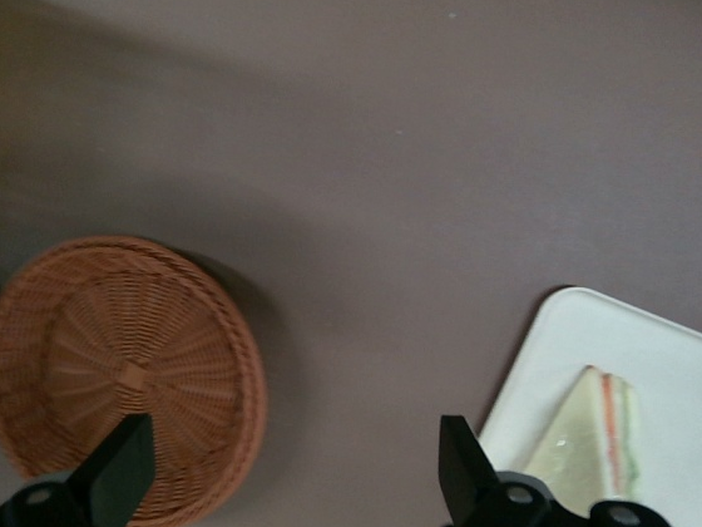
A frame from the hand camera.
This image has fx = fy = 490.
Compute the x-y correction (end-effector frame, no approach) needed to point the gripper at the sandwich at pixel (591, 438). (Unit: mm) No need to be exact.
231 mm right / 137 mm down

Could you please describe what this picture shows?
A robot gripper's two black fingers are seen above a grey surface, with a round brown woven basket on the left and a white tray holding a wedge that looks like a sandwich on the right.

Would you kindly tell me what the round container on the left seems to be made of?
It seems to be made of woven wicker or a similar material.

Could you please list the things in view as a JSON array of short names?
["round wicker basket", "white tray", "sandwich-like wedge", "black gripper fingers", "grey surface"]

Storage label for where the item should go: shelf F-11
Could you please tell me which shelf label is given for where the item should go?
The item should go to shelf F-11.

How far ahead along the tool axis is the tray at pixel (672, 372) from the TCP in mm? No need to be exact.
269 mm

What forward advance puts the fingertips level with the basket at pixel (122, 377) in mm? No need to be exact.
324 mm

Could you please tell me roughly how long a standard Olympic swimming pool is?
50 metres

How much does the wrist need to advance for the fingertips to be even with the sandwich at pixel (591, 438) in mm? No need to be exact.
229 mm

